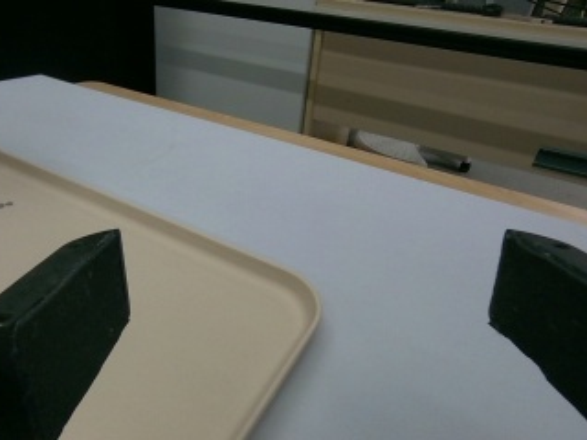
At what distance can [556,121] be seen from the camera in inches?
46.17

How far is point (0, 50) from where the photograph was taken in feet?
3.486

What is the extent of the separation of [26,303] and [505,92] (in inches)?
54.01

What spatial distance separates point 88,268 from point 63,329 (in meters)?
0.012

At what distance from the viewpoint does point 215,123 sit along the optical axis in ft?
1.642

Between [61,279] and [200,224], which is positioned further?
[200,224]

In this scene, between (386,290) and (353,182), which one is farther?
(353,182)

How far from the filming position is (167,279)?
240mm

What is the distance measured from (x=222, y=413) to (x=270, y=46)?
148.4 cm

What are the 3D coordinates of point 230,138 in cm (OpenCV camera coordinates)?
(-7.4, -9.5, 46.3)

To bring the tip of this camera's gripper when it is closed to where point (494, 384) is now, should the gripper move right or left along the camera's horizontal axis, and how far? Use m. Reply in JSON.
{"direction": "right", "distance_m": 0.098}

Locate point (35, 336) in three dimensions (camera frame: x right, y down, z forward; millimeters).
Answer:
(-39, 18, 59)

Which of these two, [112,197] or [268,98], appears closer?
[112,197]

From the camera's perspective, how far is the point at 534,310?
8.6cm

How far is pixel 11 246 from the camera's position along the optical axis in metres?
0.248

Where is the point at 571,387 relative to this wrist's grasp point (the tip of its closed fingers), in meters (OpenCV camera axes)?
(0.050, 0.026, -0.034)

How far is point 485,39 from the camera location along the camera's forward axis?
3.065 ft

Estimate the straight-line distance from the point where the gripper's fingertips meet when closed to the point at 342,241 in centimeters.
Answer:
19.2

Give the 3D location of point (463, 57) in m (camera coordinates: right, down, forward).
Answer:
(0.500, -0.481, 1.201)

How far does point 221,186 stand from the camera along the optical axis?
1.168 ft

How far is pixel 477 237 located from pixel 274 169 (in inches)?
7.60

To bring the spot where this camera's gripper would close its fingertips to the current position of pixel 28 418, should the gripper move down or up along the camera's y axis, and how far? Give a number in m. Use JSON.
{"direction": "down", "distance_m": 0.024}

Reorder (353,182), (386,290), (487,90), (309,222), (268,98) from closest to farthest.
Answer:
(386,290) < (309,222) < (353,182) < (487,90) < (268,98)

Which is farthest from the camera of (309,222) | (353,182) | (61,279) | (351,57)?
(351,57)

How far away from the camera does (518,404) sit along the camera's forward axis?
0.642 ft

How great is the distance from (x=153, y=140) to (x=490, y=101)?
1122 millimetres

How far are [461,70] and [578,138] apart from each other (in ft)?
1.242
